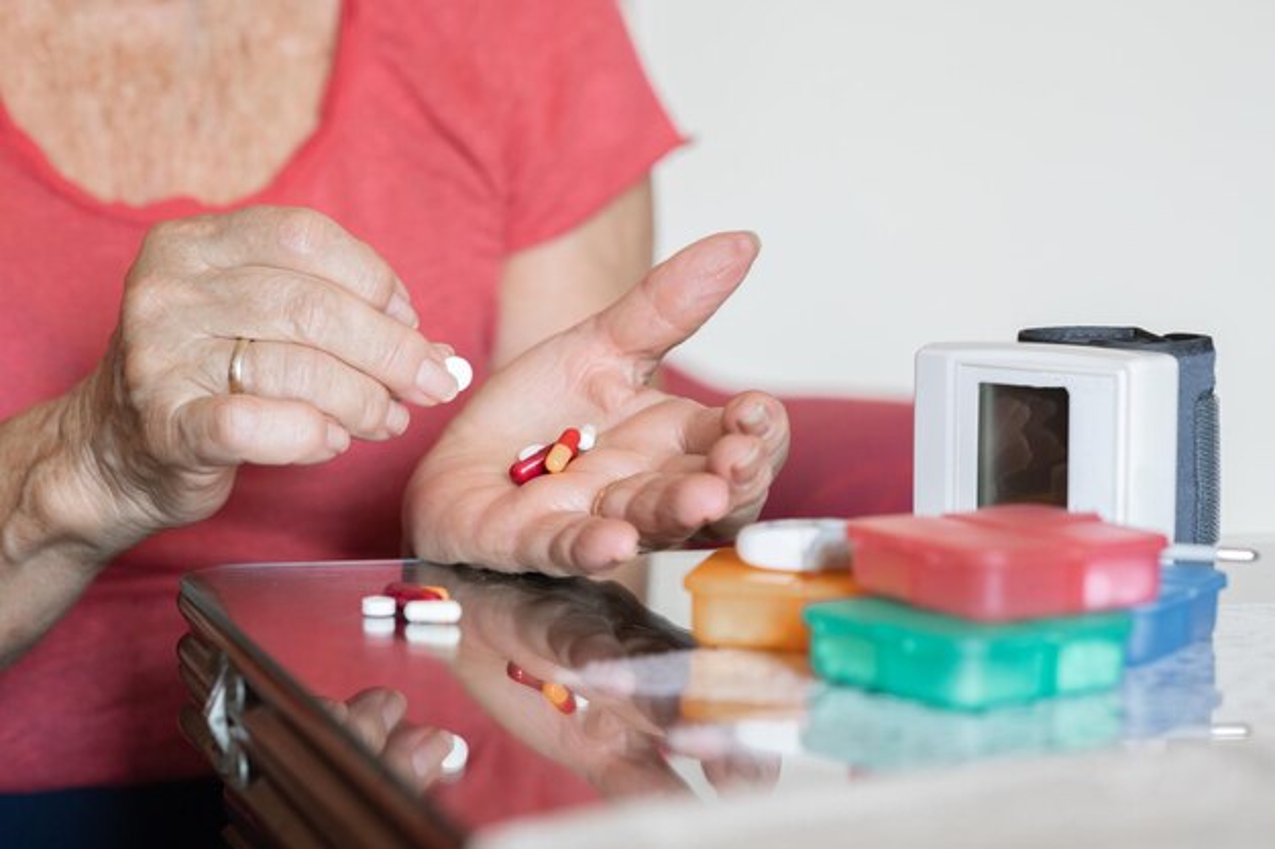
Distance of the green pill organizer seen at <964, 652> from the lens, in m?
~0.671 m
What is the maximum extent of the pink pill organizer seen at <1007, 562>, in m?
~0.076 m
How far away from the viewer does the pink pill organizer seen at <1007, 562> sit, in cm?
~67.2 cm
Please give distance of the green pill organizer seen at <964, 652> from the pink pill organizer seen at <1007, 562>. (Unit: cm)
~2.4 cm
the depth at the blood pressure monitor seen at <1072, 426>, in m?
~0.844 m
